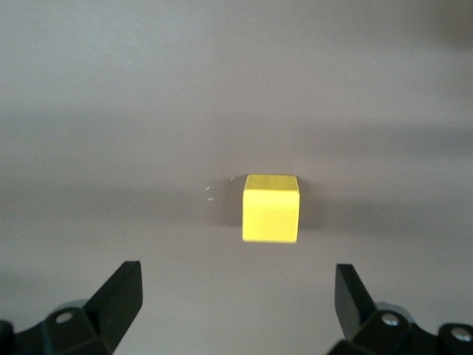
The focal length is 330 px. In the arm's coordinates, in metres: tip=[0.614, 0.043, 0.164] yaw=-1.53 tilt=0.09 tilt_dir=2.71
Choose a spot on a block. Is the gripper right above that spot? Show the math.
Block: at (271, 209)
Going straight down, the gripper lands at: (255, 192)
Gap right in the image ≈ 0.013 m
Gap up in the image ≈ -0.014 m
Image right, in the arm's axes = (cos(yaw), sin(yaw)) = (cos(-1.53), sin(-1.53)) = (0.041, -0.999)
Image up, in the arm's axes = (-sin(yaw), cos(yaw)) = (0.999, 0.041)
Move = gap right * image right + gap up * image up = 0.013 * (0.041, -0.999) + (-0.014) * (0.999, 0.041) = (-0.013, -0.014) m
New position = tip + move = (0.614, 0.043) + (-0.013, -0.014) = (0.601, 0.029) m
Length of the move = sqrt((-0.013)^2 + (-0.014)^2) = 0.019 m
Lined up (within 0.02 m)? 0.019 < 0.02, so yes
